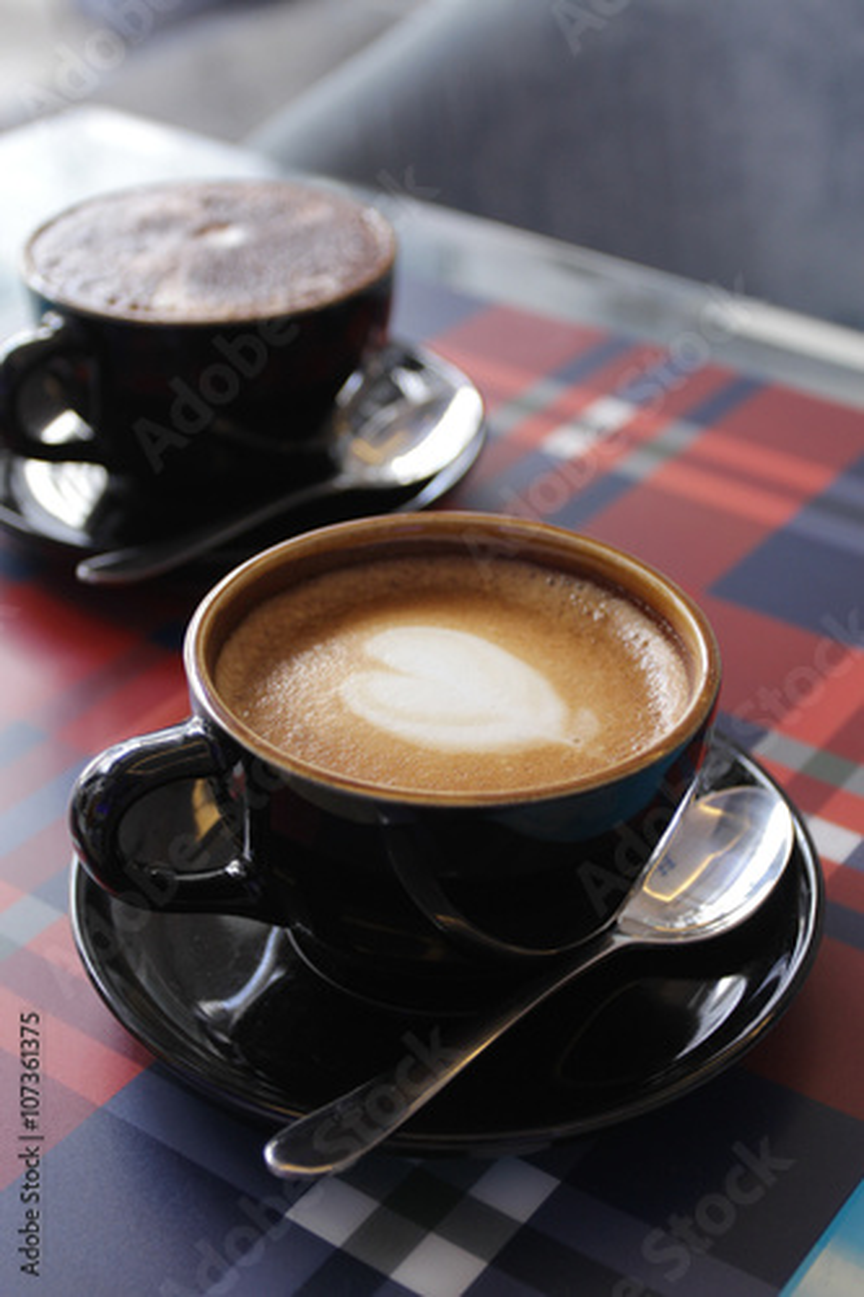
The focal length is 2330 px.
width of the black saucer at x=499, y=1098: 123 mm
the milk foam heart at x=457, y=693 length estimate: 49 mm
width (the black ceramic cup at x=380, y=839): 87 mm
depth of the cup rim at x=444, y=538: 481 mm
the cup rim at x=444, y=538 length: 106 mm
